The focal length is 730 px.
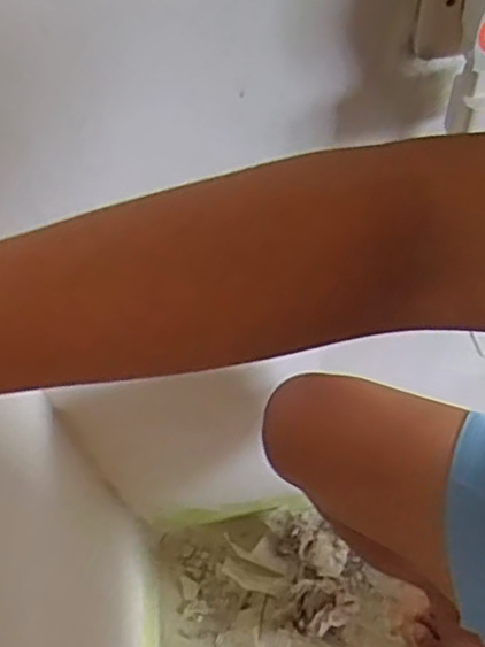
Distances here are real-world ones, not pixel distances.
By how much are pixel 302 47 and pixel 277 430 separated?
1.124 ft

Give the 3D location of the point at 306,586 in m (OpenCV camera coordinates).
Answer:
(0.088, 0.359, 1.013)

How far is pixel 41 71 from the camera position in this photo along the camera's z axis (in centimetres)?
42.5

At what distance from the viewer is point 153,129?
45.9cm

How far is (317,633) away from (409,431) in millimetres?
489

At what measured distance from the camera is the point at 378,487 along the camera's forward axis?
2.113ft

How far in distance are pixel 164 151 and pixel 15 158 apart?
94mm

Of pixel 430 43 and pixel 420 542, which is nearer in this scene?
pixel 430 43

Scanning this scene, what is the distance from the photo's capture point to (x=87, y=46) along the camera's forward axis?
41.1cm

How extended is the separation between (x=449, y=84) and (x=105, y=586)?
735mm

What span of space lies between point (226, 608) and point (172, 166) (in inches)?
30.51

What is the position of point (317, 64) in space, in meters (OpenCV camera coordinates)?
(0.045, -0.155, 0.431)

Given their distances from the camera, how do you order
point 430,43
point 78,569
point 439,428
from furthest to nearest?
point 78,569, point 439,428, point 430,43

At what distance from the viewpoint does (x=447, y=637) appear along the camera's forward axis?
998 millimetres

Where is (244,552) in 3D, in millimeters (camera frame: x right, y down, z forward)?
(3, 331, 1073)

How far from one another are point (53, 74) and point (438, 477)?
44.6 cm

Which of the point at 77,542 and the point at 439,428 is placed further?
the point at 77,542

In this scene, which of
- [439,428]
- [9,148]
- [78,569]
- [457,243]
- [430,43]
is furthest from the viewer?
[78,569]

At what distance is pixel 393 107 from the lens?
1.517 ft

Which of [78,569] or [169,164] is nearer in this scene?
[169,164]

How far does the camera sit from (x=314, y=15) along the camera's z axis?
0.41 metres

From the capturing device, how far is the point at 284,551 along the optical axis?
3.507 ft

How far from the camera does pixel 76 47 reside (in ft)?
1.35
